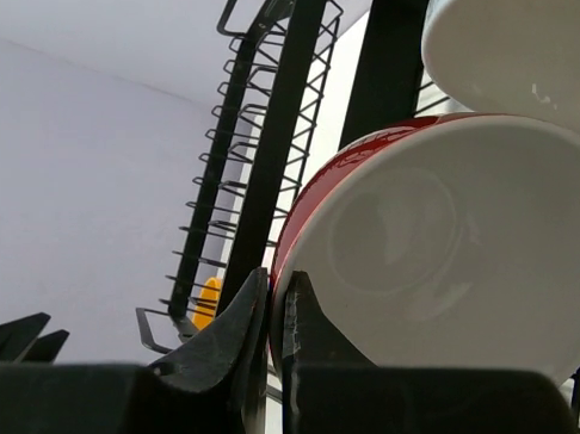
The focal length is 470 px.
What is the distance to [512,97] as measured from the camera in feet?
0.506

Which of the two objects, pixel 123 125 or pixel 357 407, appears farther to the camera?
pixel 123 125

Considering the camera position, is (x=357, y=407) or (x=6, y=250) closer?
(x=357, y=407)

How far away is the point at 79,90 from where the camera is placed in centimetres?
88.3

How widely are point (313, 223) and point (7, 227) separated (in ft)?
2.840

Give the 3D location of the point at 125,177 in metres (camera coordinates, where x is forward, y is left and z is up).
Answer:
(0.900, 0.313, 0.076)

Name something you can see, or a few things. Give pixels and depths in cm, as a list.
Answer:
- white bowl (550, 23): 11.6 cm
- rack (393, 59): 32.0 cm

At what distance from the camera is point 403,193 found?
0.161 metres

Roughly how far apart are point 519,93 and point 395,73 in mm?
176

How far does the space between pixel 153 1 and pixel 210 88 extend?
0.260 m

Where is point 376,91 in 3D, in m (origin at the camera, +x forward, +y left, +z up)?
(0.314, -0.058, 0.084)

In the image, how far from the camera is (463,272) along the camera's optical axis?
17.2 cm

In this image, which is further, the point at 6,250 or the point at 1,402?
the point at 6,250

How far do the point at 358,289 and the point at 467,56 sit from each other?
87mm

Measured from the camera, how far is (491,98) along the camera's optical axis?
0.155 metres

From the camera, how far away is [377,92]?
314 mm

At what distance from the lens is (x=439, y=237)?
0.170 metres

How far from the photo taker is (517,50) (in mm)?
129
